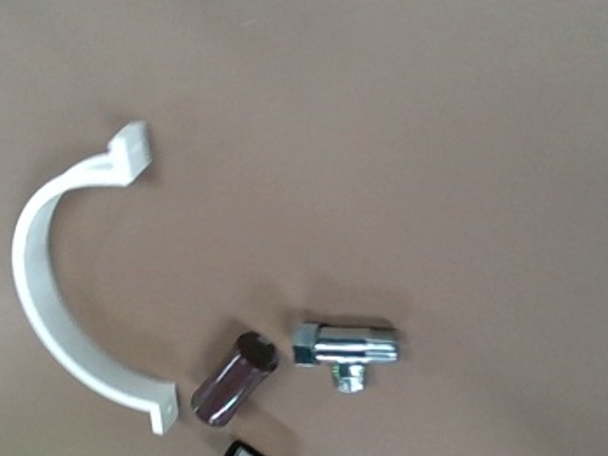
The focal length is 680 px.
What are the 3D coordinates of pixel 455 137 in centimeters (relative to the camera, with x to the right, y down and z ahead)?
(7.3, -4.3, 33.3)

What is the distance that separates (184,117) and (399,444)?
0.234m

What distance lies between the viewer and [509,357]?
0.370 meters

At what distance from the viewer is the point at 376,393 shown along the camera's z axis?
40.3 centimetres

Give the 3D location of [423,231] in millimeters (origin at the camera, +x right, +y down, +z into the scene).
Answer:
(62, 2, 356)

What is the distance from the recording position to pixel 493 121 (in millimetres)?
325

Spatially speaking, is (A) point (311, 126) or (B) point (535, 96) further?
(A) point (311, 126)

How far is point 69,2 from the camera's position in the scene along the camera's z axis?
361 millimetres

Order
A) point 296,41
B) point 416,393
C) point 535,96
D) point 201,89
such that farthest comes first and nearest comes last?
point 416,393 → point 201,89 → point 296,41 → point 535,96

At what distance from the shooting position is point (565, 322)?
35.3cm

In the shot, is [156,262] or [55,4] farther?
[156,262]

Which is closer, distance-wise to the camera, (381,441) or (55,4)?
(55,4)

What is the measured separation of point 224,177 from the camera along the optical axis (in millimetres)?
375

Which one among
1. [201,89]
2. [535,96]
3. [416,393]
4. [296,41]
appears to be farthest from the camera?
[416,393]

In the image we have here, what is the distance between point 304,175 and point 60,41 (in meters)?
0.149

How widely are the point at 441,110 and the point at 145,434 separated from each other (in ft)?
1.001

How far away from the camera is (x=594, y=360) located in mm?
356

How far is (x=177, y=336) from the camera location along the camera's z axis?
1.404ft

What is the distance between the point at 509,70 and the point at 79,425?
0.378 meters

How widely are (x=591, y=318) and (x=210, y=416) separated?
0.228 m

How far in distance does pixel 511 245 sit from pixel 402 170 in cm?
6.7

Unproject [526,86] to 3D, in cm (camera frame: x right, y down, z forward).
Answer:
(10.1, -6.3, 31.6)

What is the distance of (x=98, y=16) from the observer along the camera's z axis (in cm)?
36.0
